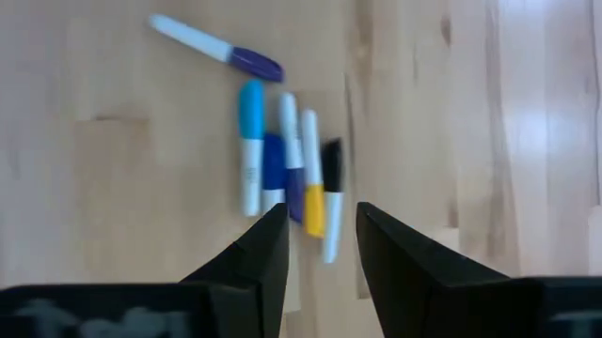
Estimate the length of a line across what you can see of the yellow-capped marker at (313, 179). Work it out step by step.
Actual size ≈ 8.5 cm
Opposite edges: (312, 110), (314, 236)
Size in the image = √((314 - 312)² + (236 - 110)²) = 126 px
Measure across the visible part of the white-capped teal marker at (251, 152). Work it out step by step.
Actual size ≈ 8.8 cm
Opposite edges: (251, 80), (251, 216)
Size in the image = 216 - 80 = 136 px
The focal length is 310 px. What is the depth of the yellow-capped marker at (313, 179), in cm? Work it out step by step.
Distance from the camera = focal length · actual size / size in the image = 310 · 8.5 / 126 = 20.9 cm
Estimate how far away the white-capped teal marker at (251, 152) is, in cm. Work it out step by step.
Distance from the camera = focal length · actual size / size in the image = 310 · 8.8 / 136 = 20.1 cm
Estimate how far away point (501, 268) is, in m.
0.255
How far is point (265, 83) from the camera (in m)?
0.206
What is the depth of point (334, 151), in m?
0.211
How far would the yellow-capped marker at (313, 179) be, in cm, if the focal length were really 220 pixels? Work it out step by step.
Distance from the camera = focal length · actual size / size in the image = 220 · 8.5 / 126 = 14.8 cm
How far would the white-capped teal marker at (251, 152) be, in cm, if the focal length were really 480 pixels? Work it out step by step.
Distance from the camera = focal length · actual size / size in the image = 480 · 8.8 / 136 = 31.1 cm
